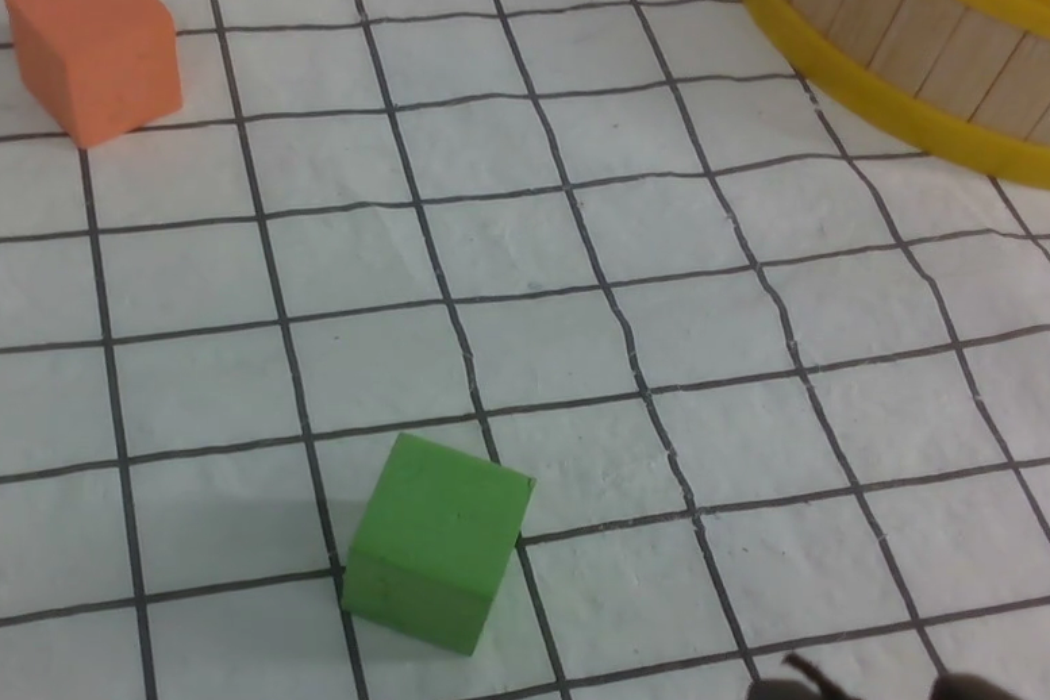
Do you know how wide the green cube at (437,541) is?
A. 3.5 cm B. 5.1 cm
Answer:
A
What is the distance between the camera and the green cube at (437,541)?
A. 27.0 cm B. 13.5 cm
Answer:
A
